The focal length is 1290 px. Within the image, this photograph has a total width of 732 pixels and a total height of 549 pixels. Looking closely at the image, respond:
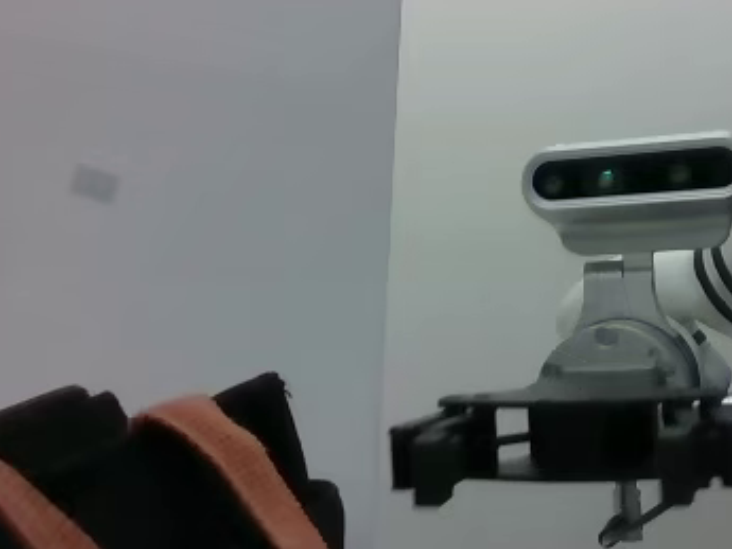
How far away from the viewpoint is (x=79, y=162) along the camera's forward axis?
0.87 meters

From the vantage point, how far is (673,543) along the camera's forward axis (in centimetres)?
236.6

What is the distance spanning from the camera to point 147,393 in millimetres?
880

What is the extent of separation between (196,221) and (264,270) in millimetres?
56

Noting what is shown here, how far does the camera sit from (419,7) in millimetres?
2171

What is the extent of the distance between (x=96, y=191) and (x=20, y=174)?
50 millimetres

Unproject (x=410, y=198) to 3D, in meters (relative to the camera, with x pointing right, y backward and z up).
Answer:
(0.075, -2.183, 0.130)

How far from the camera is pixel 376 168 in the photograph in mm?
885

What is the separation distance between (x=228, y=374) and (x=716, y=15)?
1.55 m

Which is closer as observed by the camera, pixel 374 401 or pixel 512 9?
pixel 374 401

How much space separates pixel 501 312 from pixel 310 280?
1340 mm

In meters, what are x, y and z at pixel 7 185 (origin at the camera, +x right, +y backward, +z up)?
(-0.237, -0.866, 0.059)

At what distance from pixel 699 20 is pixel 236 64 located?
1.49 meters

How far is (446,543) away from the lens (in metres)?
2.34

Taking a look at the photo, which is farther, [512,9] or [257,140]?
[512,9]

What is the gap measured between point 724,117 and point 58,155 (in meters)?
1.57

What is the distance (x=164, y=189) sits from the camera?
0.87m

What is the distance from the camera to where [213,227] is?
2.876 feet

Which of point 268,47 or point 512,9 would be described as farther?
point 512,9

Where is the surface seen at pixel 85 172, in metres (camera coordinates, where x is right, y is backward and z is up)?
(-0.187, -0.869, 0.068)

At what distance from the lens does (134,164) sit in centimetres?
87.1
